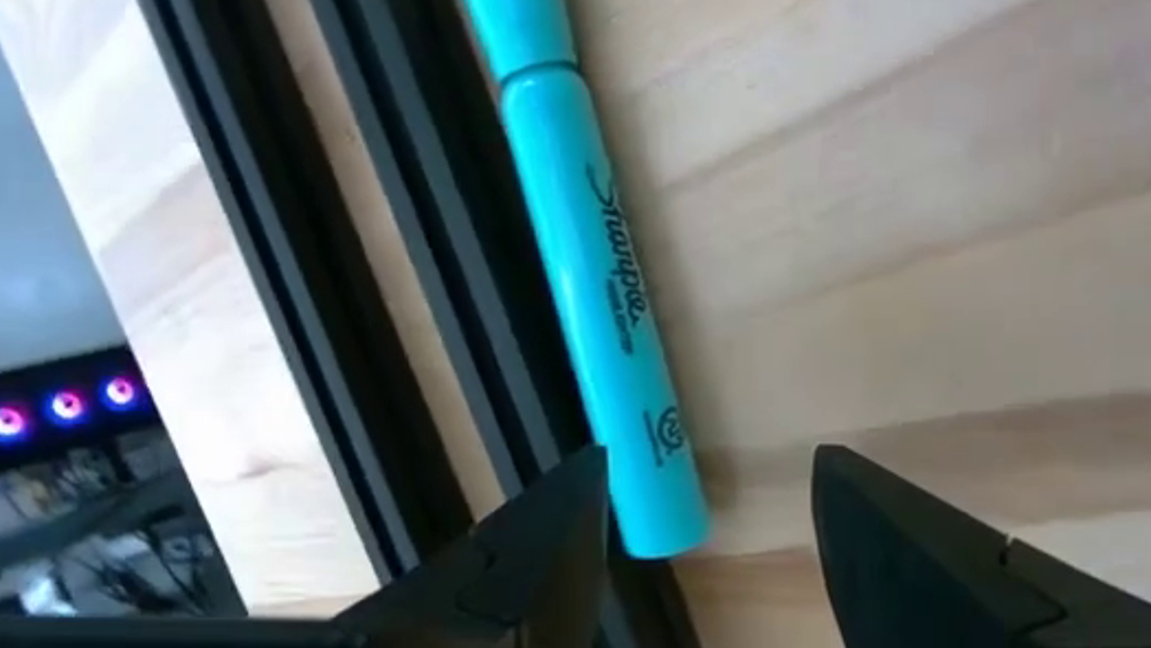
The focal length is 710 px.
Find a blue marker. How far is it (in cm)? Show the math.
Pixel: (596, 277)
Edge pixels: (542, 260), (627, 235)
Apparent size = √((627 − 542)² + (260 − 235)²) = 89 px
Actual size ≈ 1.6 cm
Distance from the camera = focal length × actual size ÷ apparent size = 710 × 1.6 ÷ 89 = 12.8 cm
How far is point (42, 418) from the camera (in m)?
1.572
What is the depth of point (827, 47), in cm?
11.5
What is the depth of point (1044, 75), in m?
0.102
